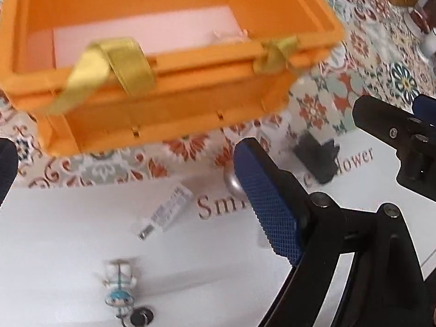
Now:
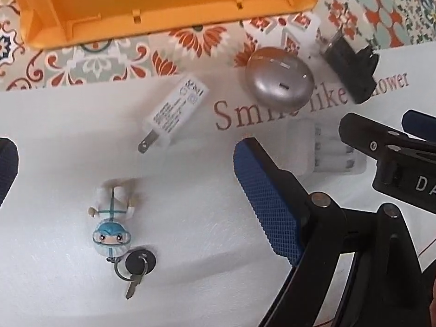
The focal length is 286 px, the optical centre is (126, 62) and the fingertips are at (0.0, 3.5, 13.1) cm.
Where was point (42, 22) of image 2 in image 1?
[58, 135]
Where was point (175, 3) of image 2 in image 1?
[167, 119]
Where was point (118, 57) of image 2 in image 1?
[120, 163]
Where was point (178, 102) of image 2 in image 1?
[169, 204]
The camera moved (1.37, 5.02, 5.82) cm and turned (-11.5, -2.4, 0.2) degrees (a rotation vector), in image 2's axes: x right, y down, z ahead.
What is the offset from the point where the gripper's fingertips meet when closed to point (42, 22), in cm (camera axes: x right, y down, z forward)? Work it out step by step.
In image 1: (58, 135)
Lens distortion: too large to triangulate
Estimated depth ≈ 22.8 cm
Right of the camera ≈ -6.9 cm
Down from the camera ≈ -3.3 cm
From the fingertips = (right, down, depth) − fingertips = (-6.9, -3.3, 22.8) − (0.0, 3.5, 13.1) = (-6.9, -6.8, 9.7) cm
Would closing now pinch that exact spot? no
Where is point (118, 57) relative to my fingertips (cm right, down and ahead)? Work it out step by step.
In image 1: (120, 163)
Lens distortion: too large to triangulate
Estimated depth ≈ 24.2 cm
Right of the camera = (x − centre x) × depth / focal length = (118 − 126) × 24.2 / 286 = -0.7 cm
Down from the camera = (y − centre y) × depth / focal length = (57 − 62) × 24.2 / 286 = -0.4 cm
From the fingertips = (right, down, depth) − fingertips = (-0.7, -0.4, 24.2) − (0.0, 3.5, 13.1) = (-0.7, -3.9, 11.1) cm
Would closing now pinch that exact spot? no
